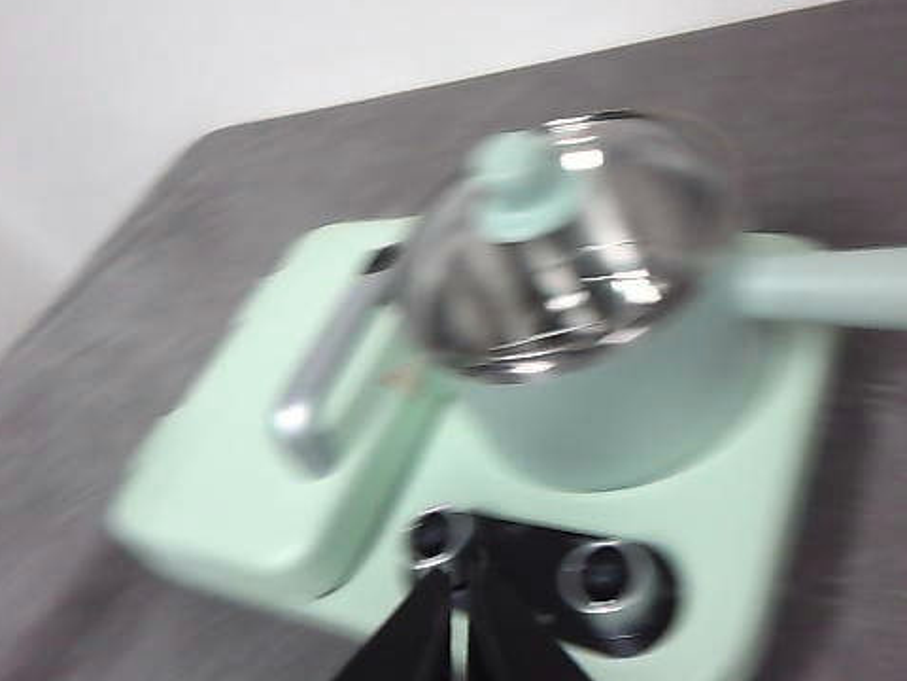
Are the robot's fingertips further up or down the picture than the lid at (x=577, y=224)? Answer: Down
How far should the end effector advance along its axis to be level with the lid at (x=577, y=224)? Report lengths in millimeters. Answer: About 250 millimeters
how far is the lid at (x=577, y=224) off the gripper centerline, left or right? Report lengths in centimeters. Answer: Right 5.0 centimeters
